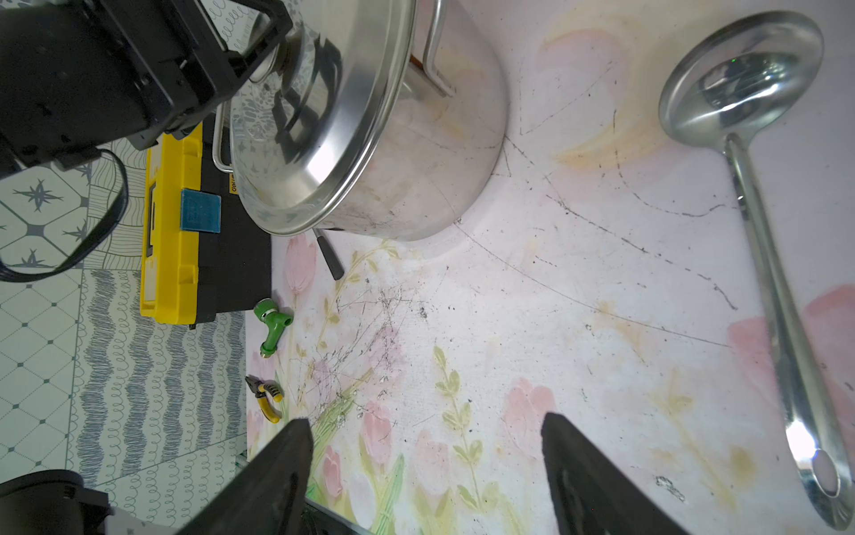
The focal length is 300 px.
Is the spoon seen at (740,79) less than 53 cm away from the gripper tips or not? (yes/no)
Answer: yes
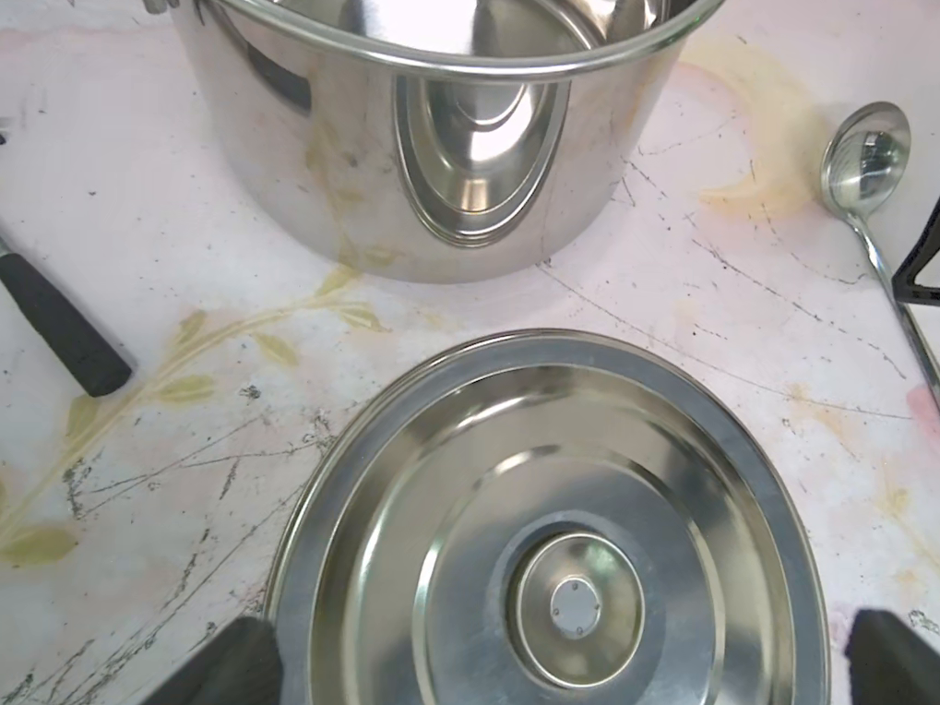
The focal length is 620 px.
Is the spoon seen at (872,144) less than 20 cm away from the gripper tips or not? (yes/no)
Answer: no
